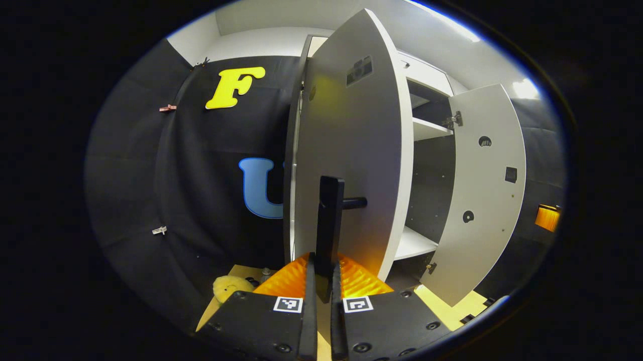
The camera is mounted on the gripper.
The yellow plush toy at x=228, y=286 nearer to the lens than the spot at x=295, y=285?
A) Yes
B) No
B) No
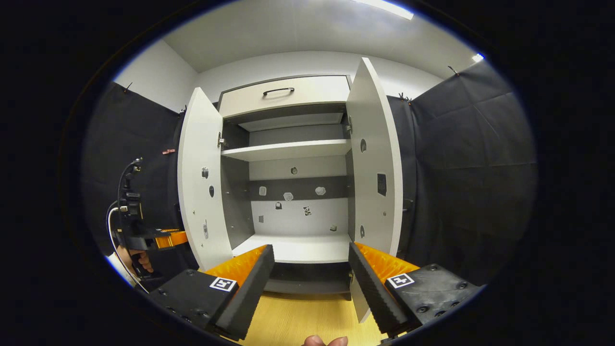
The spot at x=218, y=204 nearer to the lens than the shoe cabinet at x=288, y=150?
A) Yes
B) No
A) Yes
